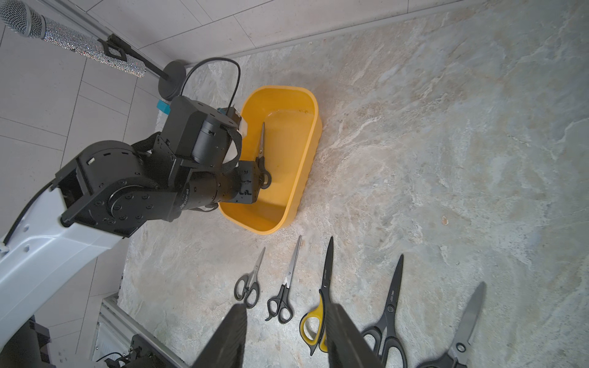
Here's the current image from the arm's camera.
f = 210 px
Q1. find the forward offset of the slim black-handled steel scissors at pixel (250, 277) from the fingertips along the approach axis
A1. around 10.0 inches

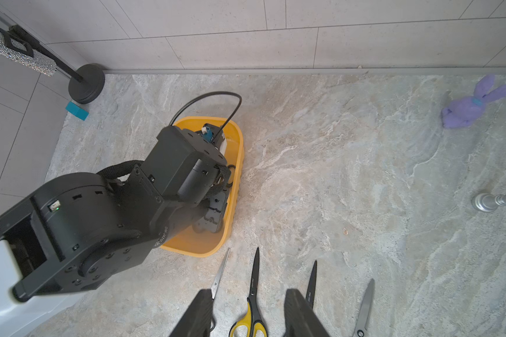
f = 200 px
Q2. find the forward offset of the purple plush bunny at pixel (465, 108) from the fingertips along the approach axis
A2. around 10.5 inches

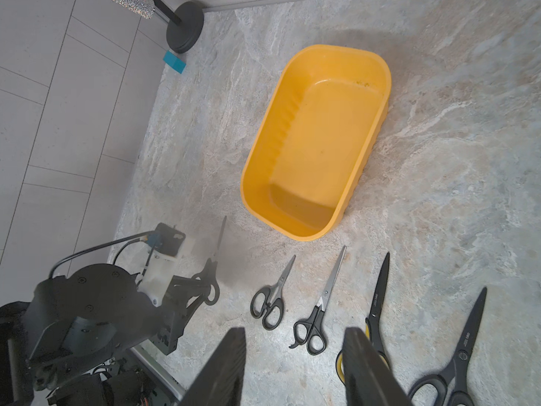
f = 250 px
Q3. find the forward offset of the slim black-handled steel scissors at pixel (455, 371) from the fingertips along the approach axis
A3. around 4.5 inches

